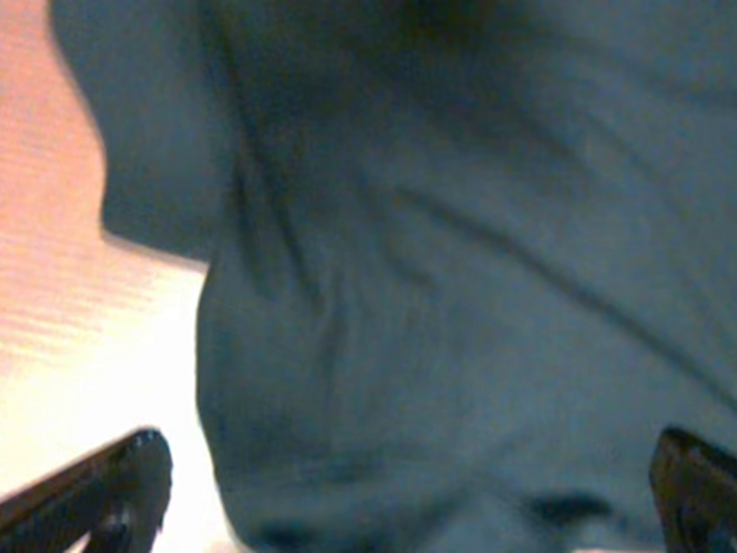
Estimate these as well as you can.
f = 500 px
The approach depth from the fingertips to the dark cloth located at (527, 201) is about 180mm.
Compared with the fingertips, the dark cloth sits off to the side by 65mm right.
